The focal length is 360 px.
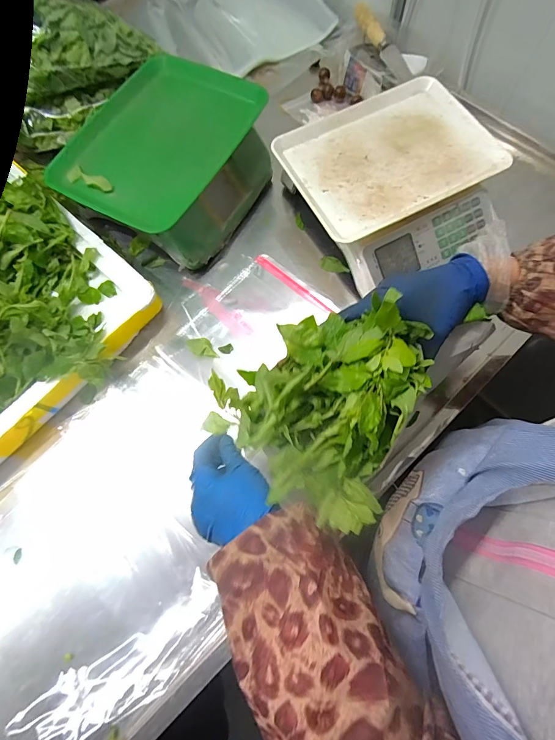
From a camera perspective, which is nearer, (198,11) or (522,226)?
(522,226)

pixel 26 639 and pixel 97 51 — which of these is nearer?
pixel 26 639

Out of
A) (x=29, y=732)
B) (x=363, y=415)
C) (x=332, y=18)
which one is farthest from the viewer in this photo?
(x=332, y=18)

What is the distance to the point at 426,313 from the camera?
0.34m

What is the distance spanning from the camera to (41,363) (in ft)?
1.53

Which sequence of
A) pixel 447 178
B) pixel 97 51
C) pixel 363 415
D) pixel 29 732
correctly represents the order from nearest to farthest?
pixel 363 415 < pixel 29 732 < pixel 447 178 < pixel 97 51

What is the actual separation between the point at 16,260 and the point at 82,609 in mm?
459

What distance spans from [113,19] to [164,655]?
2.925 feet

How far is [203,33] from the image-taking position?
708 millimetres

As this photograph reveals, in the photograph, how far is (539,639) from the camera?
0.17 m

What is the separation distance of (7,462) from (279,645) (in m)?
0.43

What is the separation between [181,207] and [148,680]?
574 mm

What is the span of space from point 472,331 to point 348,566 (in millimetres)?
253

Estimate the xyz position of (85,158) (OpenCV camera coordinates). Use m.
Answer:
(-0.272, -0.300, 0.509)

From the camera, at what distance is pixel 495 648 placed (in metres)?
0.19

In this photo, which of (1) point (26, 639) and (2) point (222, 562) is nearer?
(2) point (222, 562)

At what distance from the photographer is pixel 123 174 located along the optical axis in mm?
510

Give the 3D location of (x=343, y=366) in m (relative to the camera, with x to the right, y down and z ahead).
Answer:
(0.056, -0.003, 0.305)

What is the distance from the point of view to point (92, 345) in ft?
1.52

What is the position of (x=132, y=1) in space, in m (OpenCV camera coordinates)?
(-0.300, -0.765, 0.747)

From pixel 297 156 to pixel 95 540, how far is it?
0.58m

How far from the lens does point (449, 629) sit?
19.9 cm

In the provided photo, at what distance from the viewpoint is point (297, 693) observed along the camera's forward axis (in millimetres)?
237
